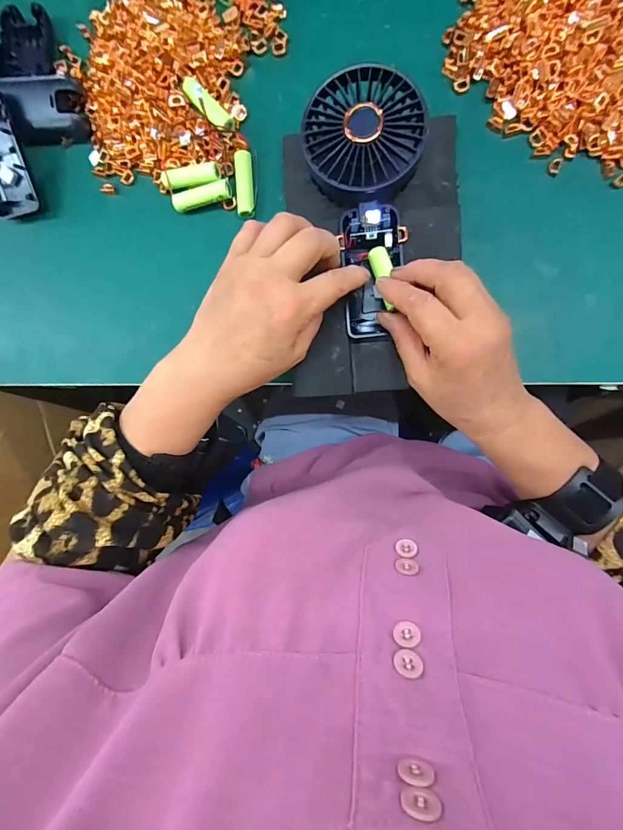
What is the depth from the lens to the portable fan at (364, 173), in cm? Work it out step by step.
Edges: (403, 74), (348, 335)
Actual size parallel to the image plane ~ 19.8 cm
Apparent size = sqrt((403 - 348)**2 + (335 - 74)**2) = 267 px
Focal length ~ 380 px
Depth = focal length * actual size / apparent size = 380 * 19.8 / 267 = 28.2 cm
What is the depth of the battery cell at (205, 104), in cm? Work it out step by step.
Edges: (183, 80), (232, 131)
Actual size parallel to the image plane ~ 5.8 cm
Apparent size = sqrt((232 - 183)**2 + (131 - 80)**2) = 71 px
Depth = focal length * actual size / apparent size = 380 * 5.8 / 71 = 31.0 cm
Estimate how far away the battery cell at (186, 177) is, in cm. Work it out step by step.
Edges: (161, 183), (220, 170)
Actual size parallel to the image plane ~ 5.0 cm
Apparent size = sqrt((220 - 161)**2 + (183 - 170)**2) = 60 px
Depth = focal length * actual size / apparent size = 380 * 5.0 / 60 = 31.7 cm
